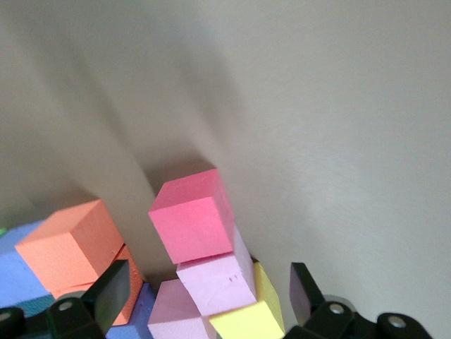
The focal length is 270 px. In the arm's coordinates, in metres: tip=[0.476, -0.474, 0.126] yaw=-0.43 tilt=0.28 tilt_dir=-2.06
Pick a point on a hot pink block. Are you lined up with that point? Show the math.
Hot pink block: at (192, 215)
Going straight down, the gripper lands at: (216, 219)
Error right in the image ≈ -0.020 m
Error up in the image ≈ 0.004 m
Image right, in the arm's axes = (cos(yaw), sin(yaw)) = (cos(-0.43), sin(-0.43)) = (0.909, -0.417)
Image up, in the arm's axes = (-sin(yaw), cos(yaw)) = (0.417, 0.909)
Move = error right * image right + error up * image up = -0.020 * (0.909, -0.417) + 0.004 * (0.417, 0.909) = (-0.017, 0.012) m
Target = tip + move = (0.476, -0.474) + (-0.017, 0.012) = (0.459, -0.462) m
Length of the move = sqrt((-0.017)^2 + 0.012^2) = 0.021 m
Lined up (within 0.02 m)? 0.021 >= 0.02, so no
